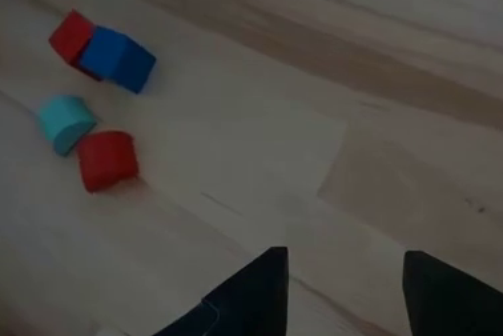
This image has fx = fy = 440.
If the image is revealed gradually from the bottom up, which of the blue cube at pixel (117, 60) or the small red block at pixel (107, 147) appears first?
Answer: the small red block
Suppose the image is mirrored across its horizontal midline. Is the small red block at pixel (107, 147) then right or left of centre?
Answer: left
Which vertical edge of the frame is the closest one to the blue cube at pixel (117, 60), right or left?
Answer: left
